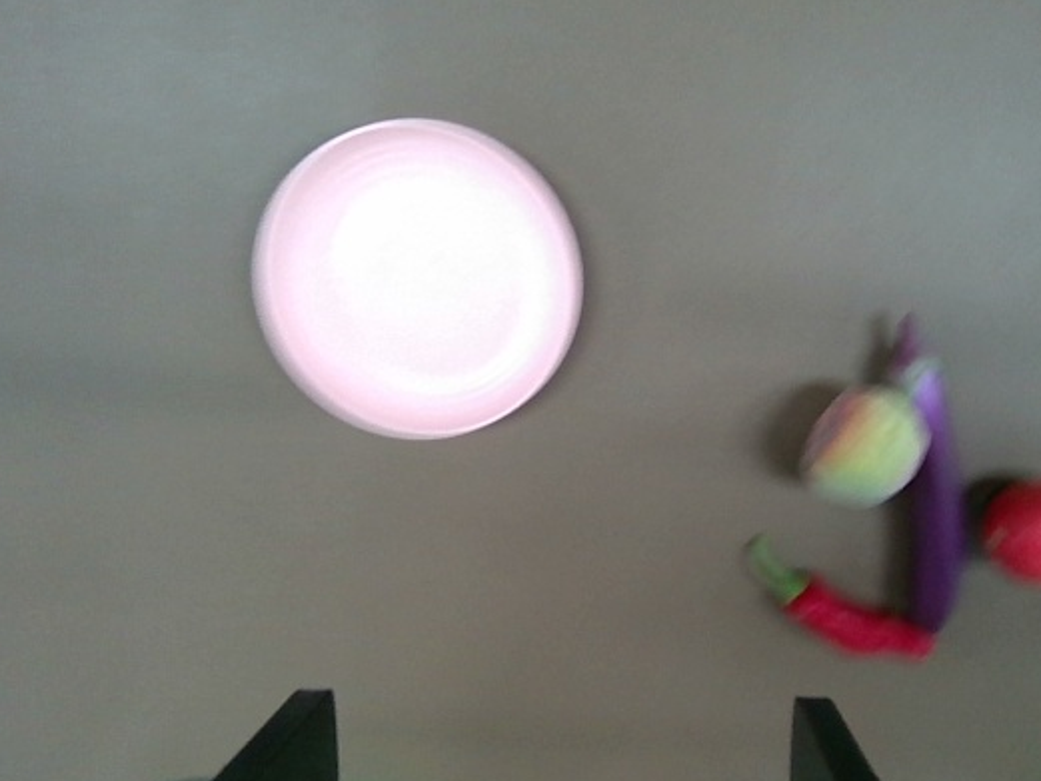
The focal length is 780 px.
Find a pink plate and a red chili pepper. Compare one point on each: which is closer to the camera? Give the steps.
Pink plate: pixel (418, 258), depth ≈ 50.4 cm
Red chili pepper: pixel (862, 630), depth ≈ 58.7 cm
Depths: 50.4 < 58.7
Closer to the camera: pink plate
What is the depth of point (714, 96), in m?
0.493
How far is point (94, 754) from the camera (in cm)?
61.1
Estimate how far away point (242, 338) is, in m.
0.517
